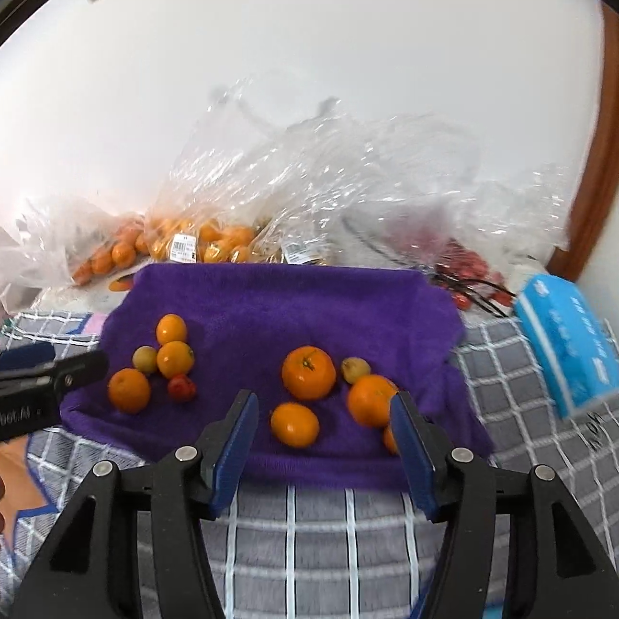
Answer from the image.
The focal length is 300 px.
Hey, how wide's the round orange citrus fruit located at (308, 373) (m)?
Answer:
0.043 metres
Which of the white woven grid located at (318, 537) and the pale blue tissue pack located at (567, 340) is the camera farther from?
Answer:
The pale blue tissue pack
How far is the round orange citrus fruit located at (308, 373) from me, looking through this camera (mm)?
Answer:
222 millimetres
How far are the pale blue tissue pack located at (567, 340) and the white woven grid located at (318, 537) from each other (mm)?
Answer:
281 millimetres
